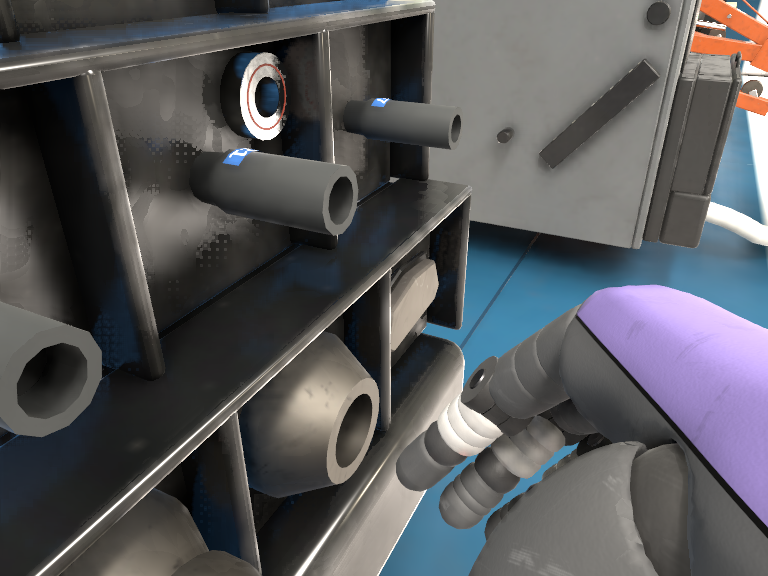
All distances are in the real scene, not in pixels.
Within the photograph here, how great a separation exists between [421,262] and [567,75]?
1.042 meters

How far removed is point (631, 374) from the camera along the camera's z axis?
0.094m

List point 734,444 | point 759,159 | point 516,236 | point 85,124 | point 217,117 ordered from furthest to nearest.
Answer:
1. point 759,159
2. point 516,236
3. point 217,117
4. point 85,124
5. point 734,444

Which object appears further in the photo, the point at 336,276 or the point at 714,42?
the point at 714,42

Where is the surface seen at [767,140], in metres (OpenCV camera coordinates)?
(1.775, -0.683, 2.769)

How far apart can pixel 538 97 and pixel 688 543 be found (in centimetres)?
141.6

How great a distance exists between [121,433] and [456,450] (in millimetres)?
128

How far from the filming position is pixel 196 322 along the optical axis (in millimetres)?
287

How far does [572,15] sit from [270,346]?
1248mm

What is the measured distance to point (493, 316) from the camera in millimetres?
1403

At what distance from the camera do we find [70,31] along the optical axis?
232 millimetres

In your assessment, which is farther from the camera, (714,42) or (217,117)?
(714,42)

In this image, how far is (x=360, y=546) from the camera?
370mm

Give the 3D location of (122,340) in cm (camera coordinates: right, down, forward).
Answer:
(-10.5, 2.1, 24.1)

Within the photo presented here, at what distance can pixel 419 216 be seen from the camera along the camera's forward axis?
40.5cm

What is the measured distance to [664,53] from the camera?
1220mm

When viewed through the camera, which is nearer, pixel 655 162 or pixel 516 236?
pixel 655 162

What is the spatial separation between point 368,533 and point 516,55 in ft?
4.019

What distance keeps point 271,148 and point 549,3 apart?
1.158 meters

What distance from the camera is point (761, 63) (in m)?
2.723

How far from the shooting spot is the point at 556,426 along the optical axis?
170mm

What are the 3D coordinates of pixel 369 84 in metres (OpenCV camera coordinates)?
(-0.010, -0.141, 0.416)

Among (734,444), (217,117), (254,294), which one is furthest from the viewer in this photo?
(254,294)
